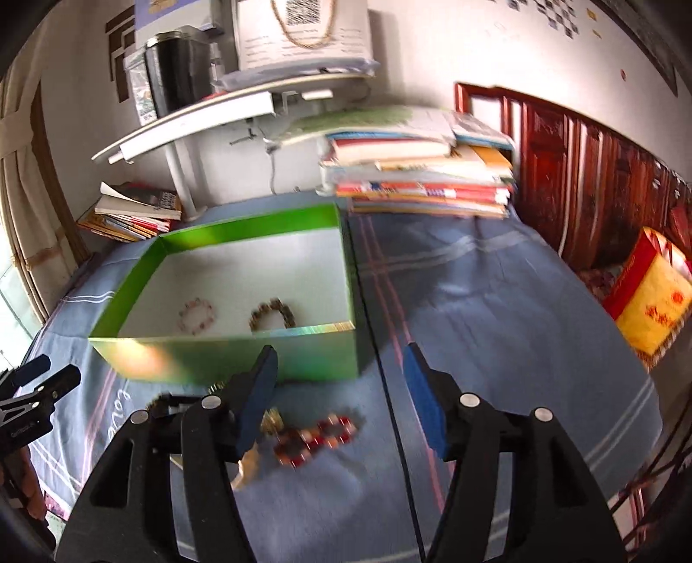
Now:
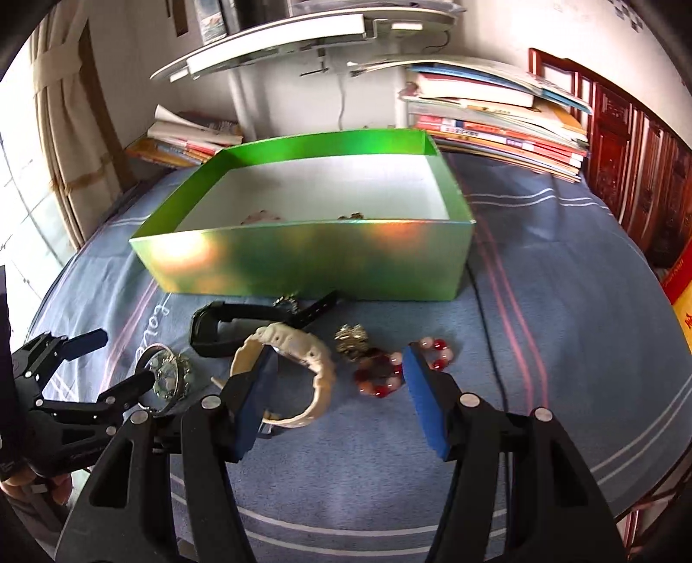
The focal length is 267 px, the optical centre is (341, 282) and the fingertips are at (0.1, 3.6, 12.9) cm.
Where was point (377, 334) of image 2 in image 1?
[292, 415]
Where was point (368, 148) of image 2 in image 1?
[288, 228]
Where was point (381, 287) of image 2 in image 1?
[290, 376]
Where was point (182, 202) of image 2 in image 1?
[129, 294]
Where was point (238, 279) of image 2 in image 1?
[178, 373]
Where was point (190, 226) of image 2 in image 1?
[137, 316]
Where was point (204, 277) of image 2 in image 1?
[152, 371]
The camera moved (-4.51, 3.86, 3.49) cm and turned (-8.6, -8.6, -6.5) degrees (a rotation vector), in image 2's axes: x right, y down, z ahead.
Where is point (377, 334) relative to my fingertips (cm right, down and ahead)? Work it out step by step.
Match in image 1: (292, 415)
Lens distortion: too large to triangulate
Estimated depth ≈ 18.3 cm
Right of the camera = (x − centre x) × depth ÷ focal length = (377 − 341) × 18.3 ÷ 267 = 2.5 cm
Down from the camera = (y − centre y) × depth ÷ focal length = (334 − 282) × 18.3 ÷ 267 = 3.6 cm
Offset = (right, down, depth) − fingertips = (2.5, 3.6, 18.3) − (0.1, 3.6, 12.9) = (2.4, 0.0, 5.4) cm
Between the fingers? no
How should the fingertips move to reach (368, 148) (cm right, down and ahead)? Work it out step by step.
Match in image 1: (288, 228)
Lens distortion: too large to triangulate
Estimated depth ≈ 30.0 cm
Right of the camera ≈ 3.3 cm
Down from the camera ≈ -16.5 cm
Offset = (right, down, depth) − fingertips = (3.3, -16.5, 30.0) − (0.1, 3.6, 12.9) = (3.2, -20.1, 17.1) cm
Between the fingers? no
